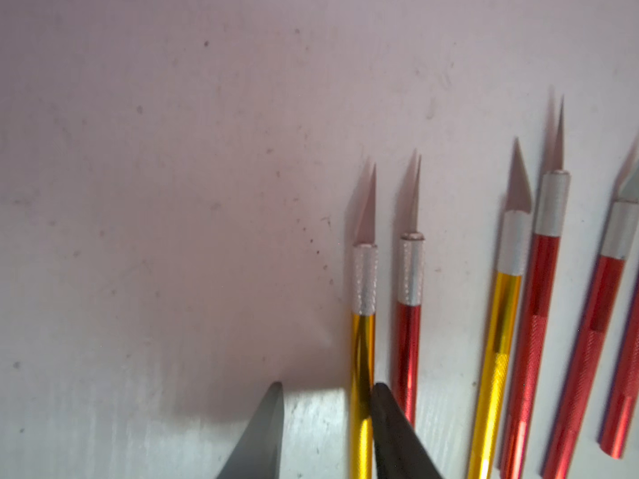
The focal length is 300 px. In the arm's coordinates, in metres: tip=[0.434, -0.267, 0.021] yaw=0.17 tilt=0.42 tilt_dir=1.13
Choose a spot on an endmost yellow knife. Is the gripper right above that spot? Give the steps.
Endmost yellow knife: at (361, 363)
Spot straight below the gripper: (323, 391)
Gap right in the image ≈ 0.013 m
Gap up in the image ≈ 0.009 m
Image right, in the arm's axes = (cos(yaw), sin(yaw)) = (cos(0.17), sin(0.17)) = (0.986, 0.169)
Image up, in the arm's axes = (-sin(yaw), cos(yaw)) = (-0.169, 0.986)
Move = gap right × image right + gap up × image up = 0.013 × (0.986, 0.169) + 0.009 × (-0.169, 0.986) = (0.011, 0.011) m
New position = tip + move = (0.434, -0.267) + (0.011, 0.011) = (0.445, -0.256) m
Distance to move = √(0.011² + 0.011²) = 0.016 m
Lined up (within 0.02 m)? 0.016 < 0.02, so yes
